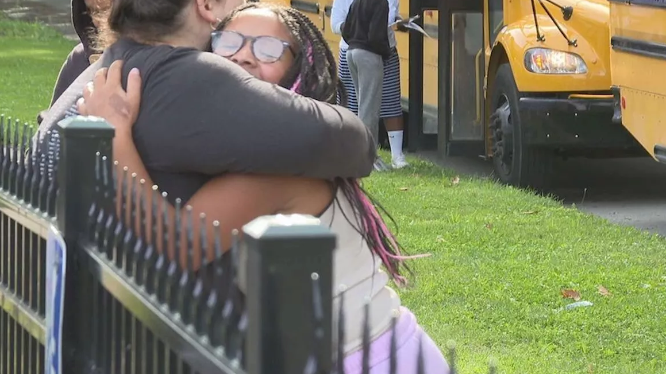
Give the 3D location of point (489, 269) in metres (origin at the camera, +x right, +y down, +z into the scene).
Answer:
(0.83, 0.44, 7.37)

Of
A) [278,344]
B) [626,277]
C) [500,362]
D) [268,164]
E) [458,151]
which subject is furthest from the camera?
[458,151]

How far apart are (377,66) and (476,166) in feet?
4.57

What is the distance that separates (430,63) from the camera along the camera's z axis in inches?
476

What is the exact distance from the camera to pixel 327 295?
1824 mm

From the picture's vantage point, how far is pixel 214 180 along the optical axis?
2860 mm

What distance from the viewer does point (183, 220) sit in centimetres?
243

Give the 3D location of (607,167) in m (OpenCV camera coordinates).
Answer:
(2.38, -0.17, 12.09)

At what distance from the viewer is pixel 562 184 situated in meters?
11.2

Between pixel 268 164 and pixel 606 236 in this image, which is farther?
pixel 606 236

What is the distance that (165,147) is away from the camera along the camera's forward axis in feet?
9.42

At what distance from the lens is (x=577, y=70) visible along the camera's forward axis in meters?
10.1

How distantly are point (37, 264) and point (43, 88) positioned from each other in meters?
14.8

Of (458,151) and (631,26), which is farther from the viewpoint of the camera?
(458,151)

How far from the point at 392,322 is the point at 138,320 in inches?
18.0

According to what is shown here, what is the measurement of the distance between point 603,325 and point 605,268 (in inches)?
46.4

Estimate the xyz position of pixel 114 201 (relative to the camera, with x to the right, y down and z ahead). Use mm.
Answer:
(-440, 30, 2812)

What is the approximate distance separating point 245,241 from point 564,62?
844 cm

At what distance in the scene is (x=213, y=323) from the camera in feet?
7.00

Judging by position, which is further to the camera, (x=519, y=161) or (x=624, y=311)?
(x=519, y=161)

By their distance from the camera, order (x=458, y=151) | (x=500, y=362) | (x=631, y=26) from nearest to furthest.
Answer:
(x=500, y=362) < (x=631, y=26) < (x=458, y=151)

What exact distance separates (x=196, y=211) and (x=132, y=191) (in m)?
0.20

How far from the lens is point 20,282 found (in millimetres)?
3454
